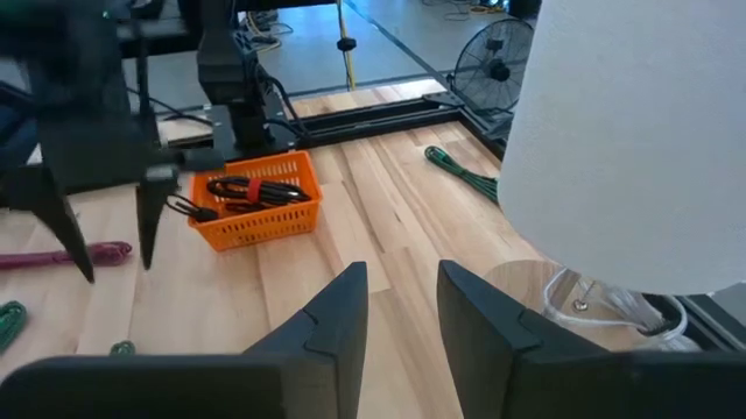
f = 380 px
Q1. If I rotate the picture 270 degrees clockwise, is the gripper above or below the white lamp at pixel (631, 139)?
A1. below

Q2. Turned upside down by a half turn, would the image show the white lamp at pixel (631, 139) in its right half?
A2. no

